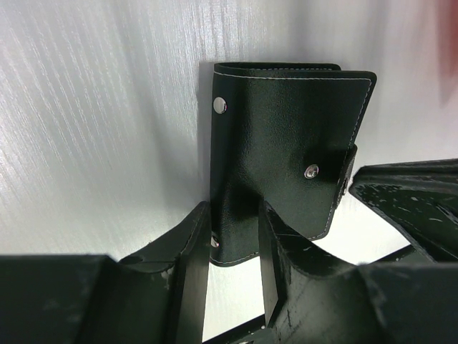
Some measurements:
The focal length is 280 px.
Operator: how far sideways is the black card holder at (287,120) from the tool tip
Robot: Right: 0.9 inches.
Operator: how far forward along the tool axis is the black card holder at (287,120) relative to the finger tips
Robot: Around 0.7 inches.
